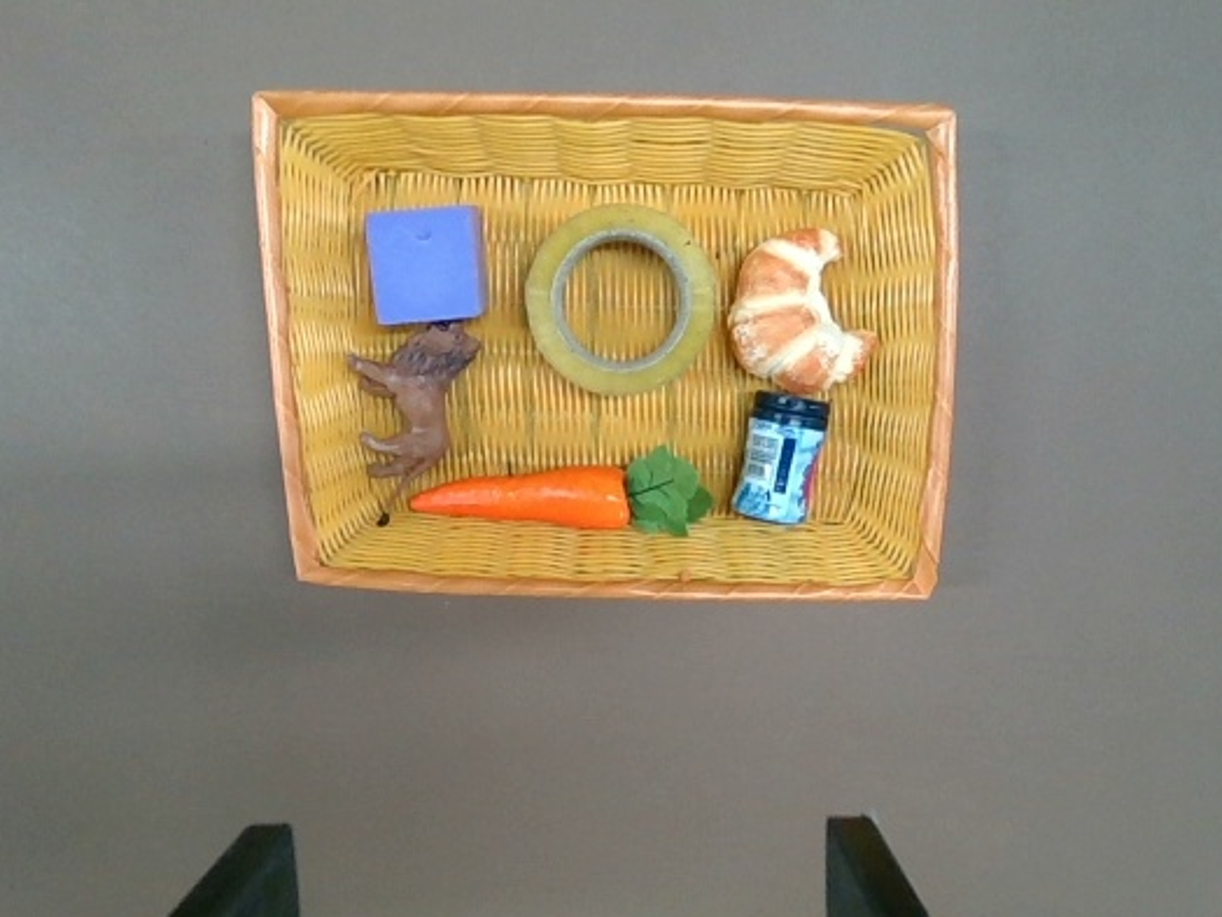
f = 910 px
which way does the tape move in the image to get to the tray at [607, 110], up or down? Up
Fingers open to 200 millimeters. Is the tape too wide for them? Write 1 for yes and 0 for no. 0
